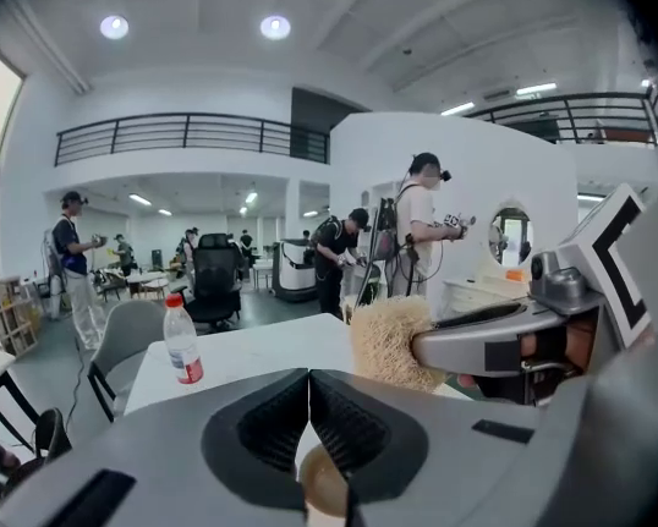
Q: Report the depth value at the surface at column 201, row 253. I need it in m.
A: 1.667
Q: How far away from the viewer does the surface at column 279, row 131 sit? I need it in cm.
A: 343.7
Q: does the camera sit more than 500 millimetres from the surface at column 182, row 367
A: Nope
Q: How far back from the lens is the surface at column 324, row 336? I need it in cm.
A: 59.8
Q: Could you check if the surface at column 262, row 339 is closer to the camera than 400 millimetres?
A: Nope
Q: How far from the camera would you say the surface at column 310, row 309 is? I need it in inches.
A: 105.2
